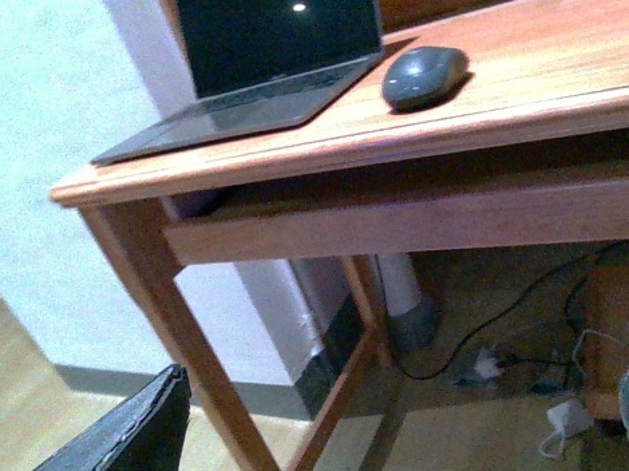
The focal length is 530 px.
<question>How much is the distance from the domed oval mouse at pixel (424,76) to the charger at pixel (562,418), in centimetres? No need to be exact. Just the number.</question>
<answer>82</answer>
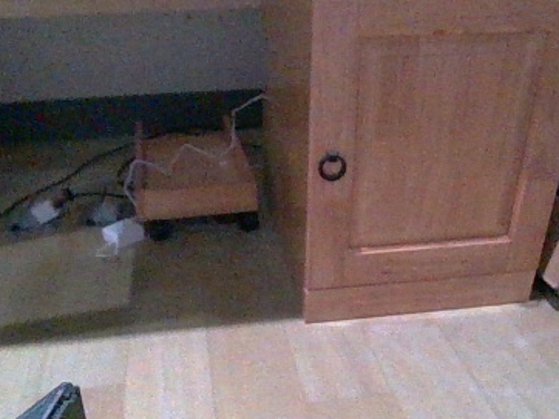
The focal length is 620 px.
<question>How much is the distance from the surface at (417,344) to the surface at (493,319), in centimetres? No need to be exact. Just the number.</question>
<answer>15</answer>
